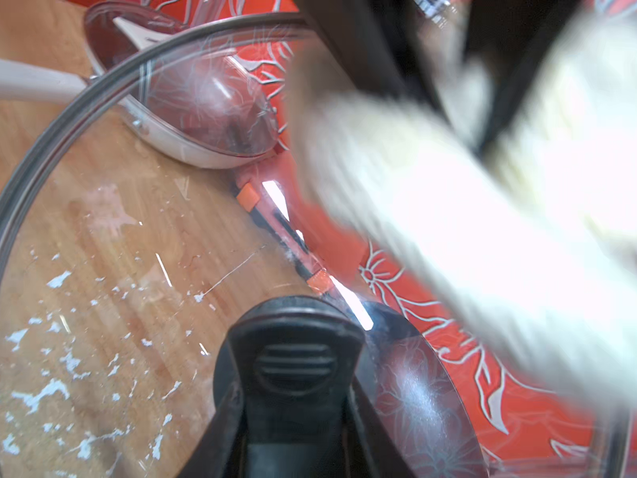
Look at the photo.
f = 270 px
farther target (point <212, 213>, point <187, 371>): Point <212, 213>.
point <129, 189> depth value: 341 millimetres.
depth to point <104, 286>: 268 millimetres.
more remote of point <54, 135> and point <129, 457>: Point <129, 457>.
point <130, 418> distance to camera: 233 millimetres.
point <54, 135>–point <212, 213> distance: 303 millimetres.
